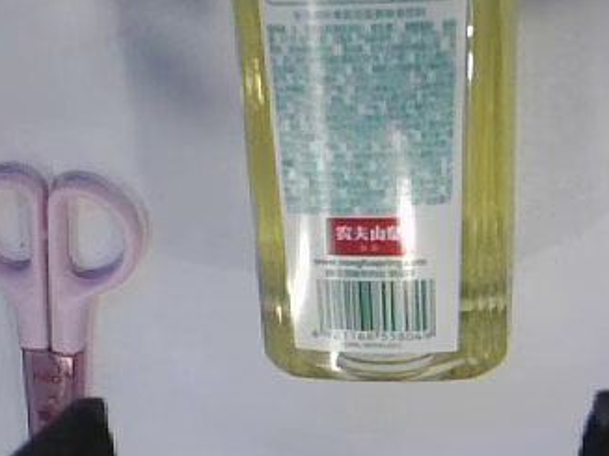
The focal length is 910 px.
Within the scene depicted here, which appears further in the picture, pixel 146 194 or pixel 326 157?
pixel 146 194

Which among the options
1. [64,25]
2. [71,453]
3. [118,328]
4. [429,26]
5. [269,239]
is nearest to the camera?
[71,453]

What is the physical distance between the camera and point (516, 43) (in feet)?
0.776

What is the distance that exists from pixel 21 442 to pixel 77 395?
31mm

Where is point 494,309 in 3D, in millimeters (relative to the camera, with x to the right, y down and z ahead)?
(43, 18, 204)

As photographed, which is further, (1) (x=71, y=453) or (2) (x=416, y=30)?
(2) (x=416, y=30)

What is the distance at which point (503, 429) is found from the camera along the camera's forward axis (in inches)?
10.81

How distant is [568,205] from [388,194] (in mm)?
80

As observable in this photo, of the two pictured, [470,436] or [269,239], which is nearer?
[269,239]

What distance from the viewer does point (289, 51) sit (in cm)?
18.5

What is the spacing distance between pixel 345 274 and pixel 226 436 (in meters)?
0.115

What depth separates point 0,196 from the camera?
0.276m

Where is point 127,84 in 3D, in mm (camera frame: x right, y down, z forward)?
(-49, -40, 258)

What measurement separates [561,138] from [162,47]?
111 mm

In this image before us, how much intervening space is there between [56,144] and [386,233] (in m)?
0.119

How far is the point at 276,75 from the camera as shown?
18.8 cm

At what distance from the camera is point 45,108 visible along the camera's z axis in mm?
265

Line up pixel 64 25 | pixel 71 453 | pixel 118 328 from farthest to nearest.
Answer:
pixel 118 328 > pixel 64 25 > pixel 71 453

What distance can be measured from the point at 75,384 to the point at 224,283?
5.9 cm

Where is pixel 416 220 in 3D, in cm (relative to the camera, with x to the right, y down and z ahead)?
(2.4, -0.2, 19.1)

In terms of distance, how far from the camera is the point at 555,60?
0.236 meters

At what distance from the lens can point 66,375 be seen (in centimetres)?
28.6

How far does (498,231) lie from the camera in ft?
0.655
